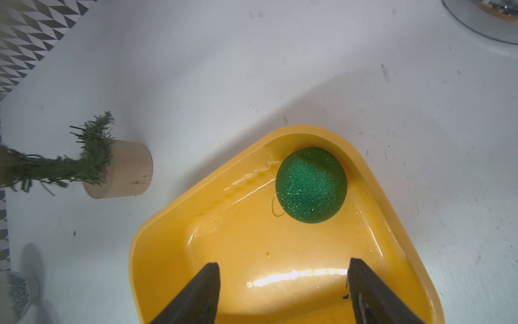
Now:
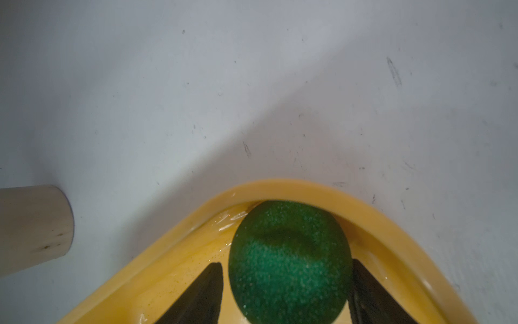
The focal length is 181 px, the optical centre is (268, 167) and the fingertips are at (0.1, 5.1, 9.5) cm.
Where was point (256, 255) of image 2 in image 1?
[297, 168]
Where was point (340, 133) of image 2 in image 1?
[348, 110]
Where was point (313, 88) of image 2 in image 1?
[333, 81]
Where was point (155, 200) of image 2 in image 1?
[215, 153]
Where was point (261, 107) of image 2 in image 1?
[297, 92]
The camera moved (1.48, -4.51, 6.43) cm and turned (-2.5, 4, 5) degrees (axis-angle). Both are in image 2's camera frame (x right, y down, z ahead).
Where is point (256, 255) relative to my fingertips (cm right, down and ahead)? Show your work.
Match in image 1: (297, 168)
Lens distortion: small, but non-square pixels can throw off triangulation
Estimated depth ≈ 7.2 cm
Right of the camera ≈ -0.5 cm
Down from the camera ≈ 3.3 cm
Offset = (right, down, depth) - fingertips = (-0.5, 3.3, 7.2) - (0.1, 5.1, 9.5) = (-0.6, -1.8, -2.3) cm
Between the fingers? no
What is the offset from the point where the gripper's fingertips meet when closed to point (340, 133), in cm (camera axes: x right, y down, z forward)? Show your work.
Match in image 1: (348, 110)
Lens distortion: small, but non-square pixels can throw off triangulation
Estimated depth ≈ 11.3 cm
Right of the camera = (x - centre x) · depth / focal length = (340 - 268) · 11.3 / 181 = 4.5 cm
Down from the camera = (y - centre y) · depth / focal length = (133 - 167) · 11.3 / 181 = -2.1 cm
Offset = (right, down, depth) - fingertips = (4.5, -2.1, 11.3) - (0.1, 5.1, 9.5) = (4.4, -7.2, 1.8) cm
Between the fingers? no
